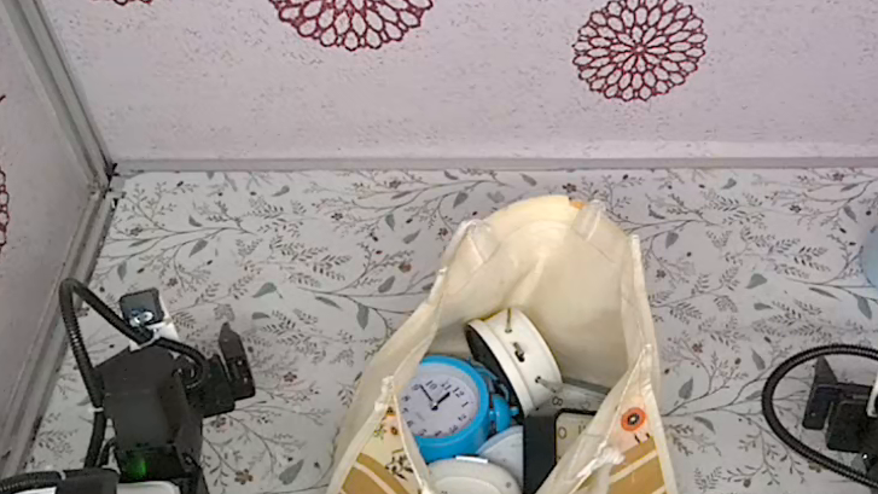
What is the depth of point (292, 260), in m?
1.131
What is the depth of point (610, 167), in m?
1.254
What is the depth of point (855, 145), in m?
1.262
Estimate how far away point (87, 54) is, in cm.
113.5
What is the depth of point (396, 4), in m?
1.089
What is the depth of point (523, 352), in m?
0.866
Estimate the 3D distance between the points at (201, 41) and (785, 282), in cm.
78.7
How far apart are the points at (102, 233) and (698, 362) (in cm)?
77.7
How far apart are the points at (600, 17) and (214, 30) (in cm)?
47.7
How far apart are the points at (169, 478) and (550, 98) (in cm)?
70.0
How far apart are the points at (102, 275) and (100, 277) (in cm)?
0.2
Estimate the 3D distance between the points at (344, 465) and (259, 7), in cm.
58.9
